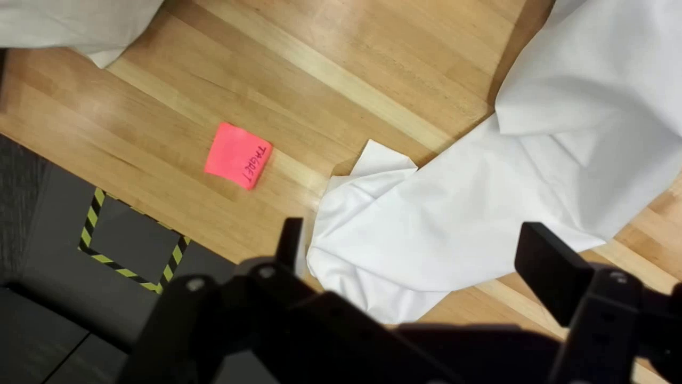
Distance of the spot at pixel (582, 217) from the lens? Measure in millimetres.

459 millimetres

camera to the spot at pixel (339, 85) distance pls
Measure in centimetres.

45.9 centimetres

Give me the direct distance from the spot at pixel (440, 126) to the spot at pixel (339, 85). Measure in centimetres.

12.9 centimetres

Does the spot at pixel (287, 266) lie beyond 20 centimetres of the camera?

no

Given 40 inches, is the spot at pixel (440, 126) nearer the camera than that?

yes

